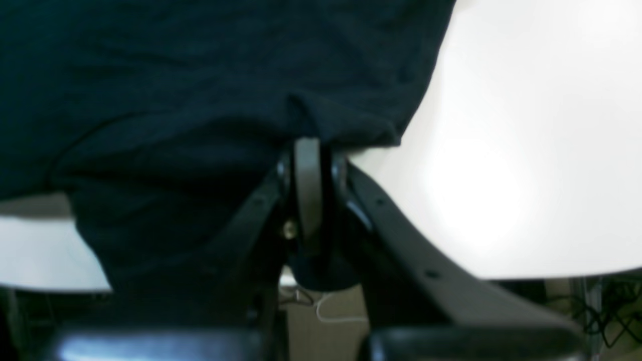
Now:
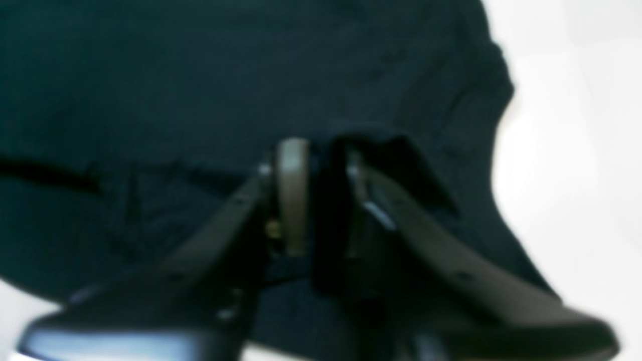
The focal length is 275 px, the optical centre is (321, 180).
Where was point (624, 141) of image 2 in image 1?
out of view
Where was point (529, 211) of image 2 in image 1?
out of view
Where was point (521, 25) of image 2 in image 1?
out of view
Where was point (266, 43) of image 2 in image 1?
out of view
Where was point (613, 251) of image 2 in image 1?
out of view
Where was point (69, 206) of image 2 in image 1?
out of view
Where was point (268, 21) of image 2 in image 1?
out of view
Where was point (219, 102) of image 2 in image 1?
out of view
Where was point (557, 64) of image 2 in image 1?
out of view
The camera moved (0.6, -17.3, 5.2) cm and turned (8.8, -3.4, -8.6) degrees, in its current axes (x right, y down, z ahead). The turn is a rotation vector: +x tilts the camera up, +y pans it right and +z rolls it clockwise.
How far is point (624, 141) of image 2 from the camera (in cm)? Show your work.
Same point in image 1: out of view, so can't triangulate
Depth by eye ~ 17.7 cm
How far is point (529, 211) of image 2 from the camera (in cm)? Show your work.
Same point in image 1: out of view, so can't triangulate
Depth by eye ~ 16.5 cm
